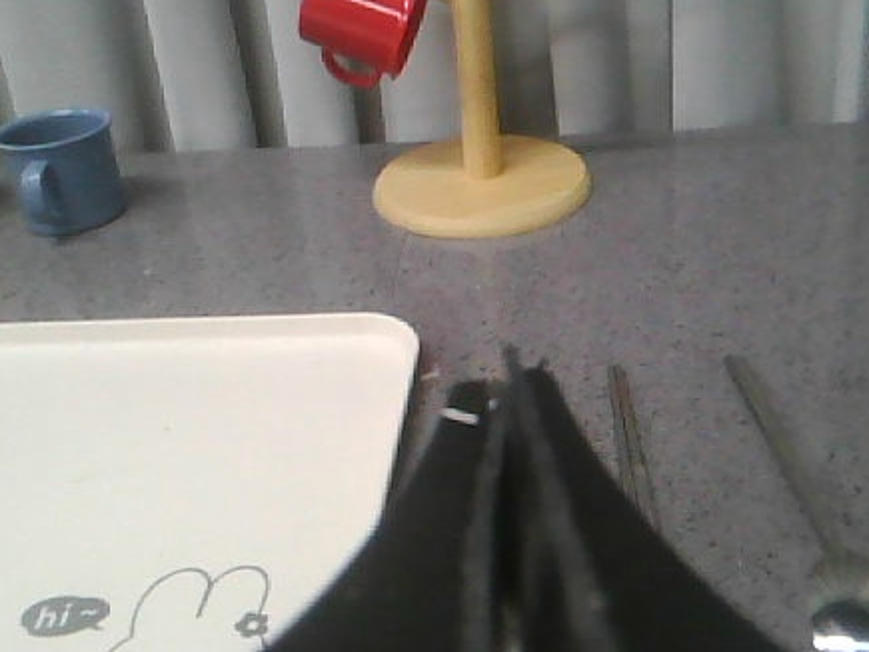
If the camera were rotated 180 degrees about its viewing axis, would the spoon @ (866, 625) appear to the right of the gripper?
no
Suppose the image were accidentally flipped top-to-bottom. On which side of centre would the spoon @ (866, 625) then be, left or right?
right
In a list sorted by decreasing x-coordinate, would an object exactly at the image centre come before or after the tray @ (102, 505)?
before
